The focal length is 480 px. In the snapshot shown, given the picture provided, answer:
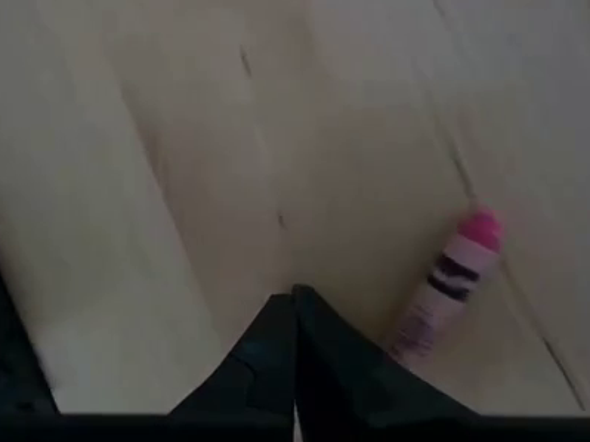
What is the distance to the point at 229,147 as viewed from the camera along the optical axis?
10.0cm

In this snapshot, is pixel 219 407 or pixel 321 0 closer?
pixel 219 407

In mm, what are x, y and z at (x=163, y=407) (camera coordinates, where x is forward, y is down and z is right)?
(115, 46, -32)

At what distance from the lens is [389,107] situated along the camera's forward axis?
9.2 centimetres

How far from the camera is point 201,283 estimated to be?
106 mm

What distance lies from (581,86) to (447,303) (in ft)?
0.142

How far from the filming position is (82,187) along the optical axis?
0.111 meters

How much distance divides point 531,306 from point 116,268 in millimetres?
89

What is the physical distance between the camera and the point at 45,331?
4.76 inches

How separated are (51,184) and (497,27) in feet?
0.330

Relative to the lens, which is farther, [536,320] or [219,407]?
[536,320]

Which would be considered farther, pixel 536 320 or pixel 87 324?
pixel 87 324

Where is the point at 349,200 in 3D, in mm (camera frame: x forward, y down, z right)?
(96, -4, 10)

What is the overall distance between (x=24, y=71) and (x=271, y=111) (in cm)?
6.2

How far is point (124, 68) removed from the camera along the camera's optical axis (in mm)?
102

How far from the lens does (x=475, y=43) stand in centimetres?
8.7

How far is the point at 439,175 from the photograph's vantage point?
0.302 ft

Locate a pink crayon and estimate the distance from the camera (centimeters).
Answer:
[444,290], 9.3 centimeters
